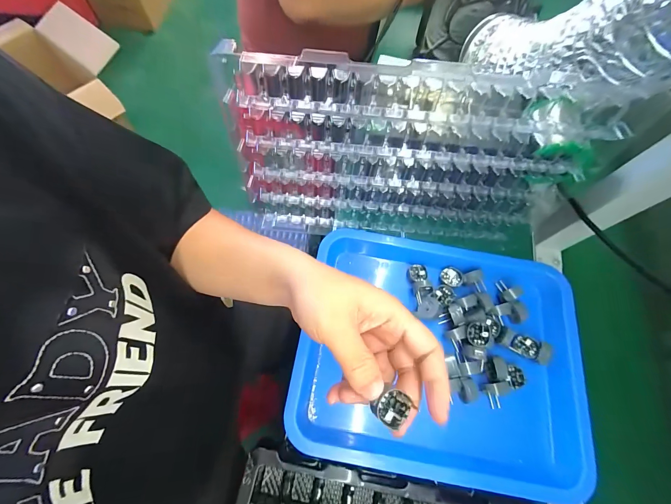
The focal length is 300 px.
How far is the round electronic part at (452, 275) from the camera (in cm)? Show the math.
Endpoints: (439, 277), (463, 277)
Real size ≈ 3.2 cm
Size in pixels = 463 - 439 = 24 px
Distance = focal length * real size / size in pixels = 300 * 3.2 / 24 = 40.0 cm
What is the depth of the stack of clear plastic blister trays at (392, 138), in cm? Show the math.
Endpoints: (214, 82), (625, 125)
Real size ≈ 46.4 cm
Size in pixels = sqrt((625 - 214)^2 + (125 - 82)^2) = 413 px
Distance = focal length * real size / size in pixels = 300 * 46.4 / 413 = 33.7 cm
